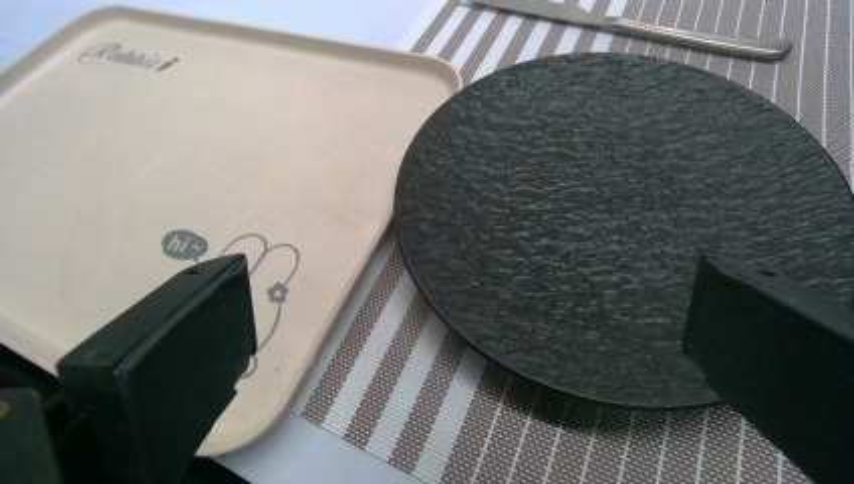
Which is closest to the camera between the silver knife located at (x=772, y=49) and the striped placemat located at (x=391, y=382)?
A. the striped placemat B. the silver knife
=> A. the striped placemat
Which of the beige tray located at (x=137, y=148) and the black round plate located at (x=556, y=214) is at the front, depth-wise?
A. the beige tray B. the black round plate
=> B. the black round plate
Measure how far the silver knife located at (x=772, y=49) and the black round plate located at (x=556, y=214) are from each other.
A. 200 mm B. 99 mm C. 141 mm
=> A. 200 mm
